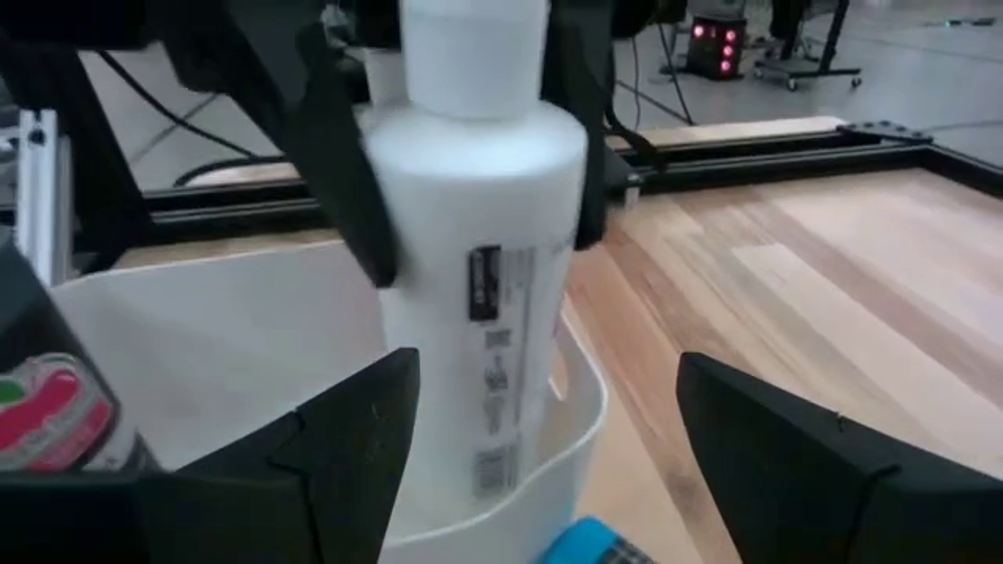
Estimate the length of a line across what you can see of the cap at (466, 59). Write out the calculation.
Actual size ≈ 2.7 cm
Edge pixels: (405, 59), (543, 59)
Apparent size = 543 - 405 = 138 px
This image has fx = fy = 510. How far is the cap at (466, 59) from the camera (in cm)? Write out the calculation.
Distance = focal length · actual size / apparent size = 510 · 2.7 / 138 = 10.0 cm
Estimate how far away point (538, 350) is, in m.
0.127
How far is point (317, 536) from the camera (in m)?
0.062
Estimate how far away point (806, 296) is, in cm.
32.4
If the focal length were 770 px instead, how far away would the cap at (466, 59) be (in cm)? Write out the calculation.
Distance = focal length · actual size / apparent size = 770 · 2.7 / 138 = 15.1 cm
